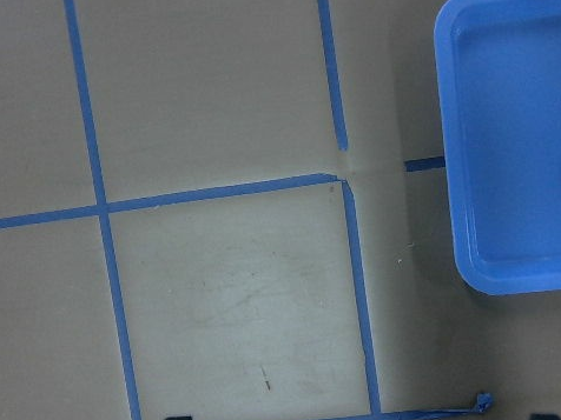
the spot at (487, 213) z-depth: 49.1 cm
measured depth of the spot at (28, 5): 55.5 cm
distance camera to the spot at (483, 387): 50.6 cm
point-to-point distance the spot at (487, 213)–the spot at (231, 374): 29.4 cm
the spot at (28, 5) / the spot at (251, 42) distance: 22.3 cm
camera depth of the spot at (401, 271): 51.3 cm
